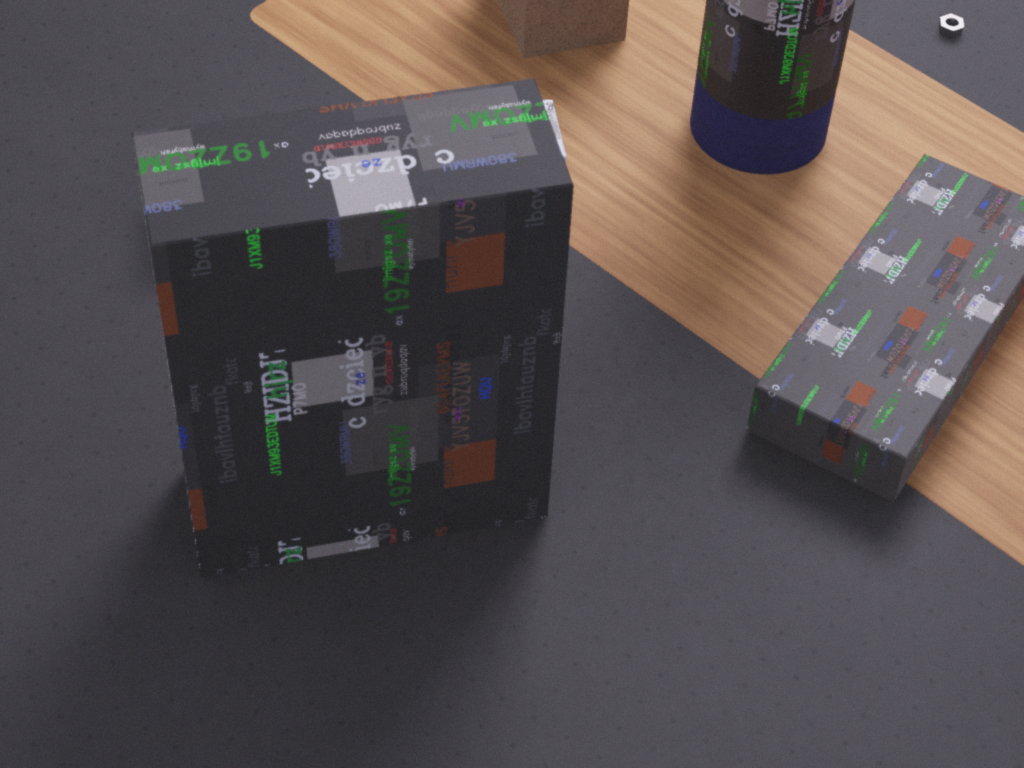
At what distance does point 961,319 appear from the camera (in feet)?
3.151

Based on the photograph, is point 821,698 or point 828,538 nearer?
point 821,698

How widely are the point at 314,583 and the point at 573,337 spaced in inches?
7.59

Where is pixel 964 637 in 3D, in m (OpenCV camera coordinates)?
(0.202, 0.113, 0.884)

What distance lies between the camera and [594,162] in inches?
42.20

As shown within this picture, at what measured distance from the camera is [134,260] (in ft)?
3.329

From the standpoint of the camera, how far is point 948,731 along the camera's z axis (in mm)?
853

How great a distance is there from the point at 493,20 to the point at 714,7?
0.576 feet

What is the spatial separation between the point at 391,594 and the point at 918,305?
11.64 inches

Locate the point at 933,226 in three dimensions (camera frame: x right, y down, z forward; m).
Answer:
(0.213, -0.080, 1.001)

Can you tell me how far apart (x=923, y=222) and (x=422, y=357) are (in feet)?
1.050

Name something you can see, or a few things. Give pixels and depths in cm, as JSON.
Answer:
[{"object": "nut", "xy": [951, 26], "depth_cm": 115.5}]

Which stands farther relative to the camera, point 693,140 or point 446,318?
point 693,140

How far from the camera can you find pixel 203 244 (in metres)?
0.731

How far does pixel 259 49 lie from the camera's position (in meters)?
1.123

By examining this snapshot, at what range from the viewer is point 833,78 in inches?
40.87

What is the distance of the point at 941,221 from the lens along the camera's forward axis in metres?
1.003

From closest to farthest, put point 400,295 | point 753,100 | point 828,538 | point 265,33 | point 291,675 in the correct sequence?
1. point 400,295
2. point 291,675
3. point 828,538
4. point 753,100
5. point 265,33
